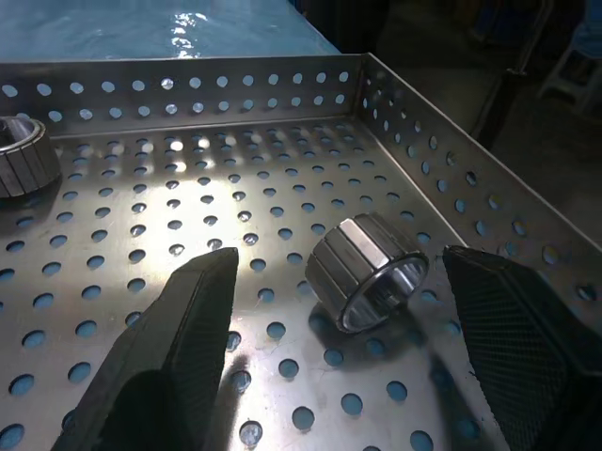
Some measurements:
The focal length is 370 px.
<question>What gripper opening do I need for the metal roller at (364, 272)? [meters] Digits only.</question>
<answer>0.034</answer>
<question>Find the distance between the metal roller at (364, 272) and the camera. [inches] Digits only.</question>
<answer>4.2</answer>
